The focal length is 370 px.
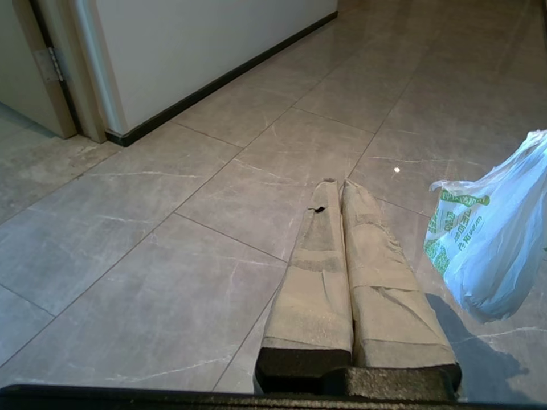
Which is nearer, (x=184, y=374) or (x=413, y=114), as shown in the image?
(x=184, y=374)

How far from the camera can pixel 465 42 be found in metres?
2.560

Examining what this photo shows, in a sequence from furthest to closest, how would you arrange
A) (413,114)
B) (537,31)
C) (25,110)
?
1. (537,31)
2. (413,114)
3. (25,110)

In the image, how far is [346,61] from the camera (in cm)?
212.7

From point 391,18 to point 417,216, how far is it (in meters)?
2.270

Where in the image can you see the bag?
(492,239)

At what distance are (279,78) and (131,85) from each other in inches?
31.97

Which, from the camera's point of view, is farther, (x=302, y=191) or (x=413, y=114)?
(x=413, y=114)

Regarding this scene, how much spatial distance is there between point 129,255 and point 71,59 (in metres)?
0.653

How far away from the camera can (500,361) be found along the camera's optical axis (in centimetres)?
83.1

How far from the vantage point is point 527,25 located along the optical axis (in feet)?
10.033

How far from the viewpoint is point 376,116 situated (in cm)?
167.4

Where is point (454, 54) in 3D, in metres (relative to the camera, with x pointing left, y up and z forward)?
(-1.194, 0.996, 2.366)

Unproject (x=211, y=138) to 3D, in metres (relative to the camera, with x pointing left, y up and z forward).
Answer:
(0.235, 0.254, 1.454)

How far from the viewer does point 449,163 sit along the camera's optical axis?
143.2 centimetres

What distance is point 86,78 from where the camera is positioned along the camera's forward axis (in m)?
1.241

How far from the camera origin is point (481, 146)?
1.540m

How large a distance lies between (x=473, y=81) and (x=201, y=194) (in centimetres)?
175.4
